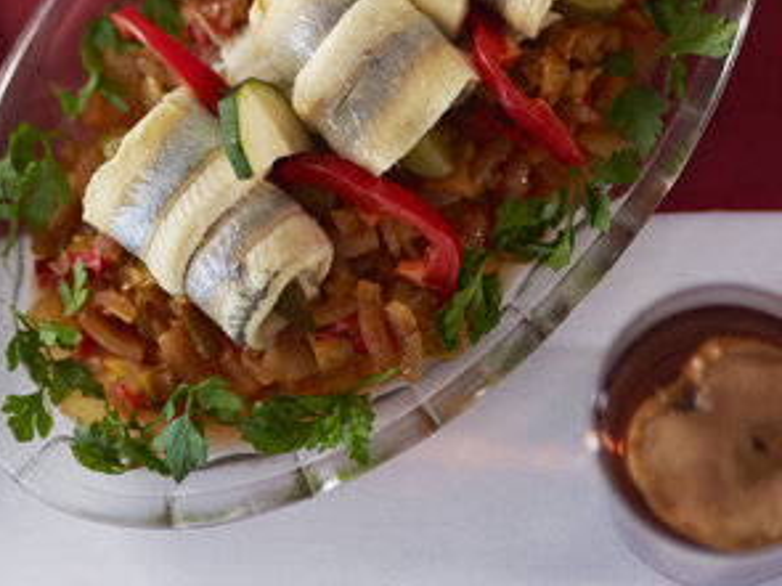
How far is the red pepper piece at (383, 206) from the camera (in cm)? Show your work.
Edges: (282, 160), (458, 279)
Physical span: about 6.1 cm
Span in pixels = sqrt((458 - 282)^2 + (279 - 160)^2) = 212 px
Focal length: about 3530 px
Distance from the camera = focal length * physical span / span in pixels = 3530 * 6.1 / 212 = 101.6 cm
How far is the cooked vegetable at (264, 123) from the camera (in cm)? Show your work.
Edges: (231, 90), (277, 165)
Physical span: about 2.5 cm
Span in pixels = sqrt((277 - 231)^2 + (165 - 90)^2) = 88 px
Distance from the camera = focal length * physical span / span in pixels = 3530 * 2.5 / 88 = 100.3 cm
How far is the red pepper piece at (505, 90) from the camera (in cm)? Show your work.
Edges: (471, 19), (574, 167)
Physical span: about 5.2 cm
Span in pixels = sqrt((574 - 471)^2 + (167 - 19)^2) = 180 px
Distance from the camera = focal length * physical span / span in pixels = 3530 * 5.2 / 180 = 102.0 cm
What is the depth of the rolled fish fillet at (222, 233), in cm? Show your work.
Edges: (136, 123), (311, 298)
Physical span: about 7.0 cm
Span in pixels = sqrt((311 - 136)^2 + (298 - 123)^2) = 247 px
Distance from the camera = focal length * physical span / span in pixels = 3530 * 7.0 / 247 = 100.0 cm
